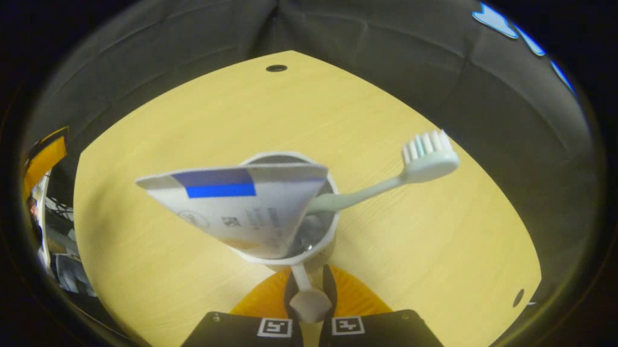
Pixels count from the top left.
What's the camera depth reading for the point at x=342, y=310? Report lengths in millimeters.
approx. 72 mm
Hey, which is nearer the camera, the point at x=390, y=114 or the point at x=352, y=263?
the point at x=352, y=263
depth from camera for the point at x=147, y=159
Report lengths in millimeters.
approx. 238 mm
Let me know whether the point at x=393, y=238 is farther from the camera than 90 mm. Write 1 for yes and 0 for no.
1
